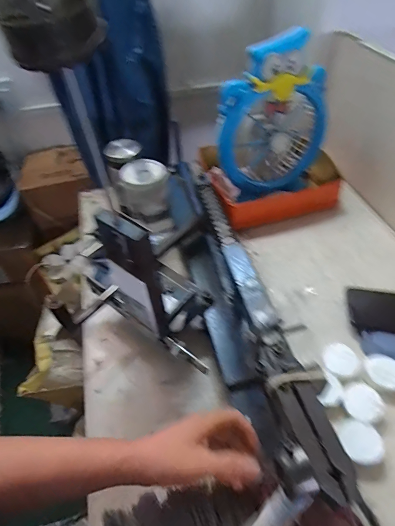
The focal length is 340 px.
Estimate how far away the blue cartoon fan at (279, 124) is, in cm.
67.9
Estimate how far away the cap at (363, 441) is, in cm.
41.0
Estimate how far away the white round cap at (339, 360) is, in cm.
47.7
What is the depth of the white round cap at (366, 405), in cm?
44.0
